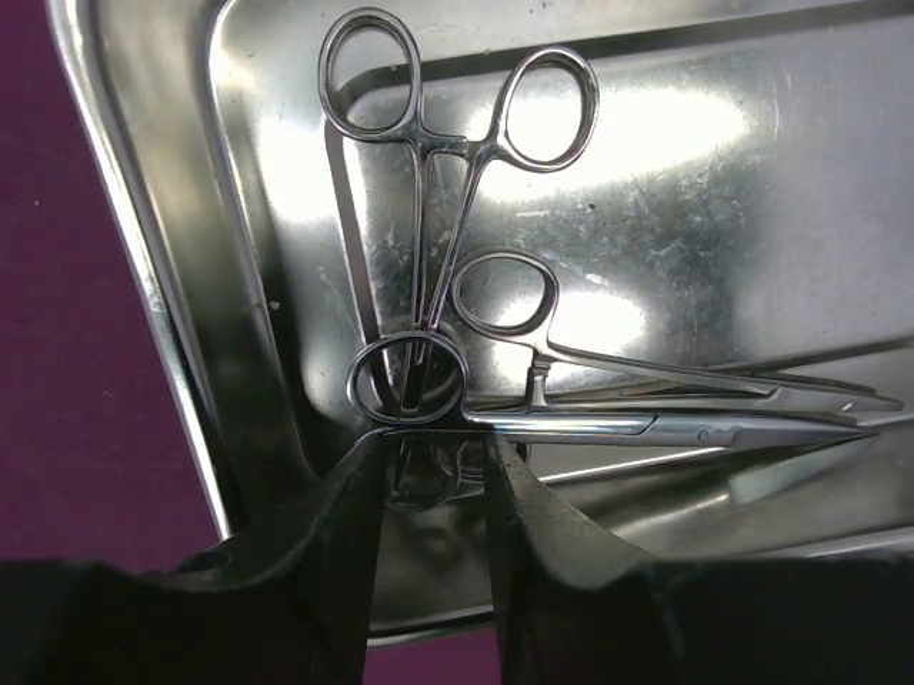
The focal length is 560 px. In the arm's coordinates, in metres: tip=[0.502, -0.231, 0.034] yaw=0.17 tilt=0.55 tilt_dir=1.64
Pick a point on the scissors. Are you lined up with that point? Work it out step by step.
Scissors: pixel (426, 143)
Going straight down, the gripper lands at: (435, 436)
Gap right in the image ≈ -0.002 m
Gap up in the image ≈ 0.074 m
Image right, in the arm's axes = (cos(yaw), sin(yaw)) = (cos(0.17), sin(0.17)) = (0.986, 0.169)
Image up, in the arm's axes = (-sin(yaw), cos(yaw)) = (-0.169, 0.986)
Move = gap right × image right + gap up × image up = -0.002 × (0.986, 0.169) + 0.074 × (-0.169, 0.986) = (-0.014, 0.073) m
New position = tip + move = (0.502, -0.231) + (-0.014, 0.073) = (0.488, -0.158) m
Distance to move = √((-0.014)² + 0.073²) = 0.074 m
Lined up (within 0.02 m)? 0.074 ≥ 0.02, so no
